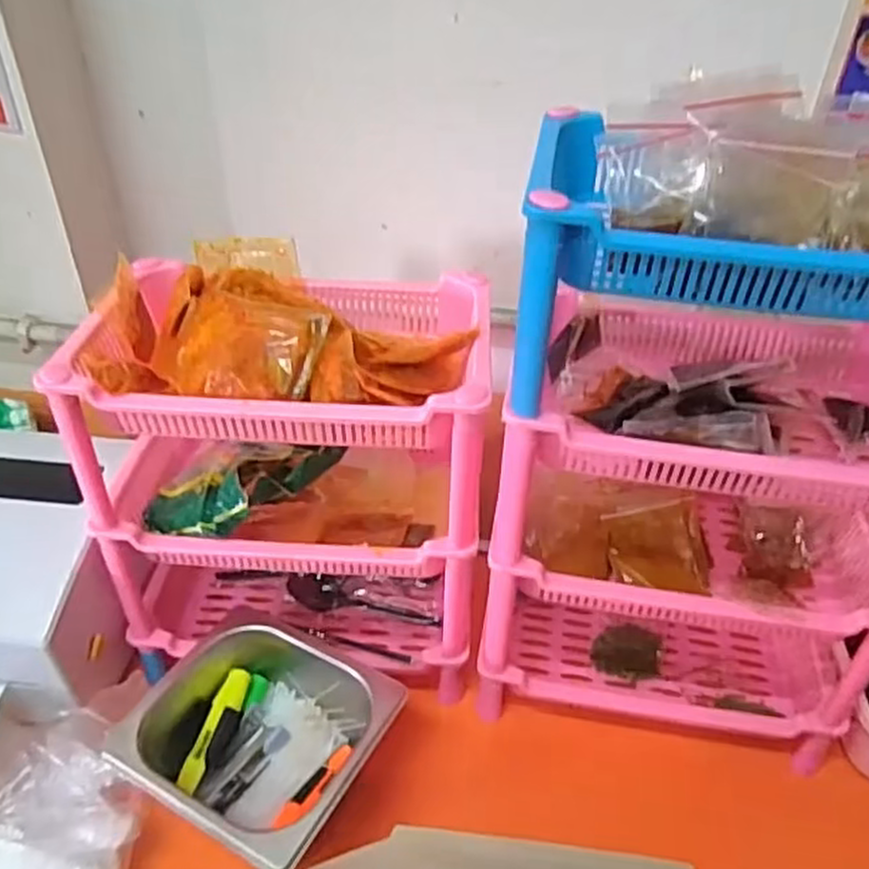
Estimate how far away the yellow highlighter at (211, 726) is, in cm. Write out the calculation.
Opposite edges: (244, 669), (187, 794)
Physical span ≈ 11.3 cm
Apparent span = √((244 − 187)² + (794 − 669)²) = 137 px
Focal length ≈ 740 px
Distance from the camera = focal length × physical span ÷ apparent span = 740 × 11.3 ÷ 137 = 61.0 cm
